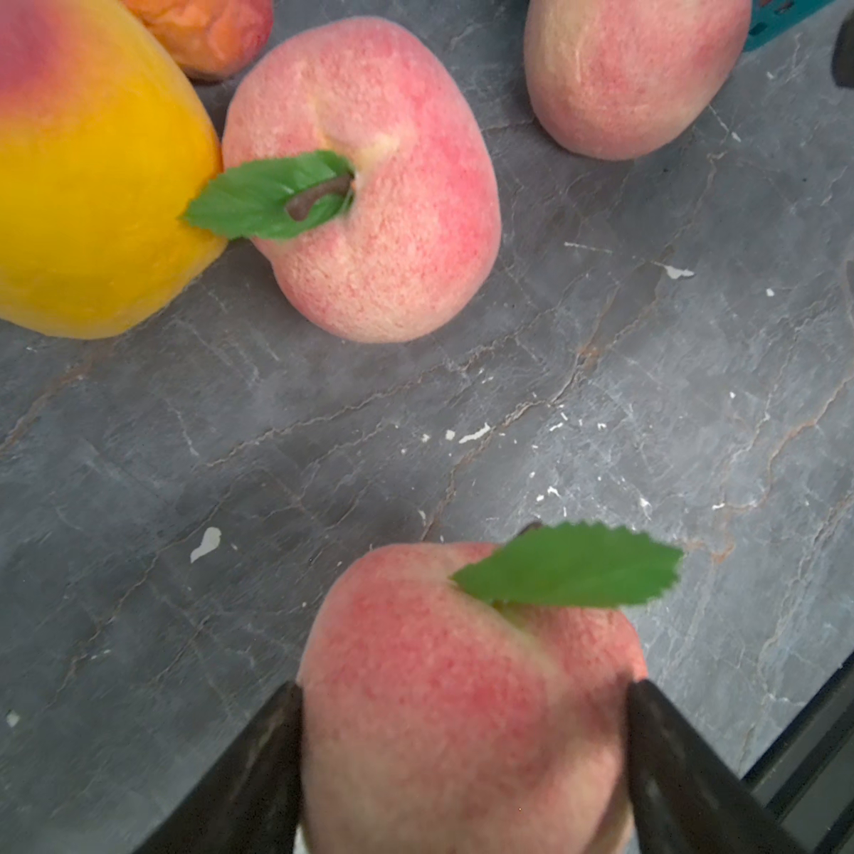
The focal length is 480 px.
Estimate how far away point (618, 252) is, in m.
0.216
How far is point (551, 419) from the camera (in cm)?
19.6
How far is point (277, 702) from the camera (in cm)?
8.6
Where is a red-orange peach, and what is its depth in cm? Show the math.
Pixel: (625, 63)
Edges: (526, 80), (724, 80)
Size in the image = 724 − 526 = 198 px
Actual size ≈ 7.0 cm
Depth = focal length × actual size / size in the image = 480 × 7.0 / 198 = 17.0 cm
